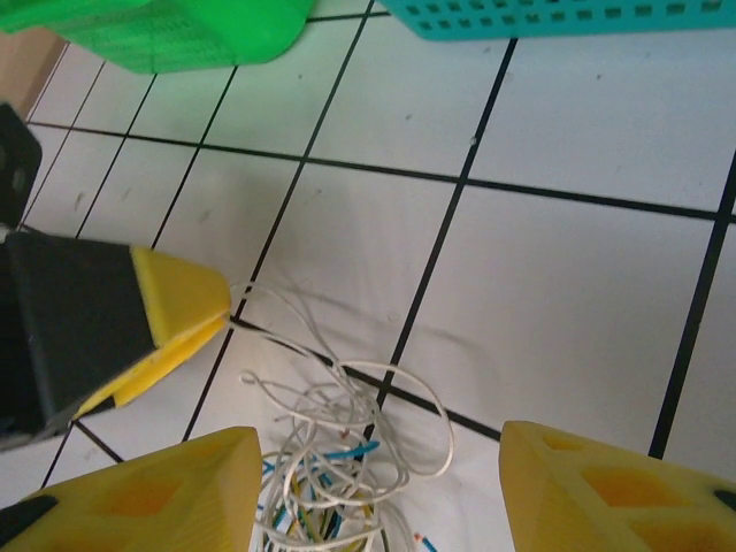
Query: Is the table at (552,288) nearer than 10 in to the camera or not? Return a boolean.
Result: true
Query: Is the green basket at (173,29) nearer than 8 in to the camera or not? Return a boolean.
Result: false
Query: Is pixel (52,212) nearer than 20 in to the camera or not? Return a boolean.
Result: true
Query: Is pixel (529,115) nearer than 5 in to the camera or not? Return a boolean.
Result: false
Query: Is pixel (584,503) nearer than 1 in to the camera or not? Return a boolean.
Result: false
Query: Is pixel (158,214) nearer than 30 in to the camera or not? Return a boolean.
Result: true
